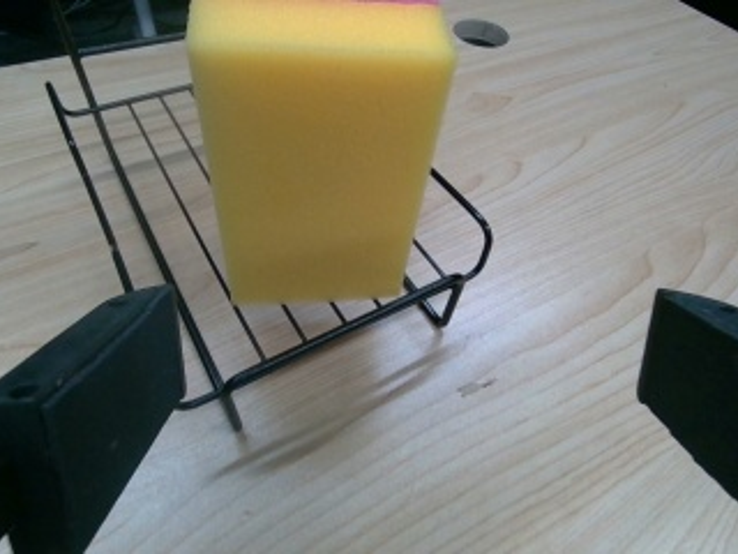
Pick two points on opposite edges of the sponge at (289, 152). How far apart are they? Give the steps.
Real size ≈ 6.7 cm
Opposite edges: (206, 152), (432, 152)
Apparent size = 432 - 206 = 226 px
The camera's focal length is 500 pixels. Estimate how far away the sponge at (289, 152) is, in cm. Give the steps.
Distance from the camera = focal length × real size / apparent size = 500 × 6.7 / 226 = 14.8 cm
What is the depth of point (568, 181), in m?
0.325
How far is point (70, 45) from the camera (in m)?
0.251
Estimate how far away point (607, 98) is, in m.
0.391
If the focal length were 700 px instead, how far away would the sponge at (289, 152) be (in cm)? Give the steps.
Distance from the camera = focal length × real size / apparent size = 700 × 6.7 / 226 = 20.8 cm
